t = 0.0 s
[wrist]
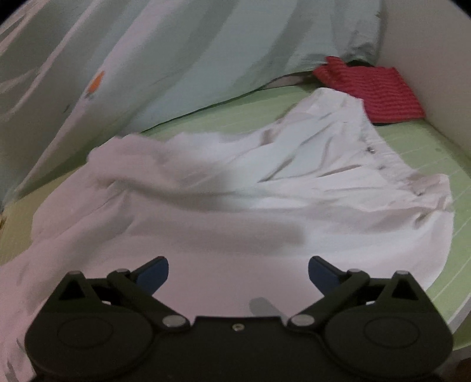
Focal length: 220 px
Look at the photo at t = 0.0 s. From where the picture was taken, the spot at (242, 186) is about 0.280 m away.
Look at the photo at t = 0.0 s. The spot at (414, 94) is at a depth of 0.414 m.
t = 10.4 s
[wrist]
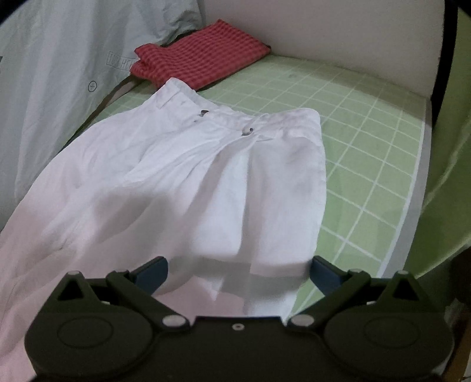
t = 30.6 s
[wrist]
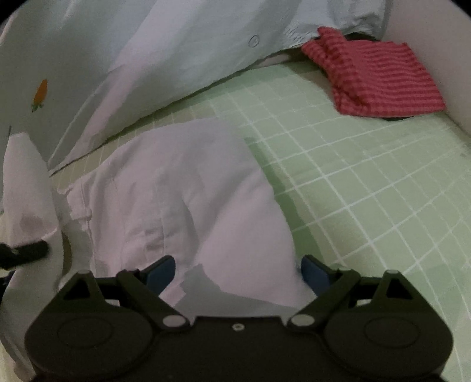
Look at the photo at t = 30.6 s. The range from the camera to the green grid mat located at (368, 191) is 0.221 m.
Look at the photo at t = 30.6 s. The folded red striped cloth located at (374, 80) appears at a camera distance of 0.297 m.
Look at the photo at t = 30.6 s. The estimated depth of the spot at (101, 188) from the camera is 0.191 m.
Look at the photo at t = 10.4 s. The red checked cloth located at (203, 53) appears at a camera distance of 0.390 m.
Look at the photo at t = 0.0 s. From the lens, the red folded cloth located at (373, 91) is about 0.423 m away.
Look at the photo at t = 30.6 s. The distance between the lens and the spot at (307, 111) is 0.322 m.
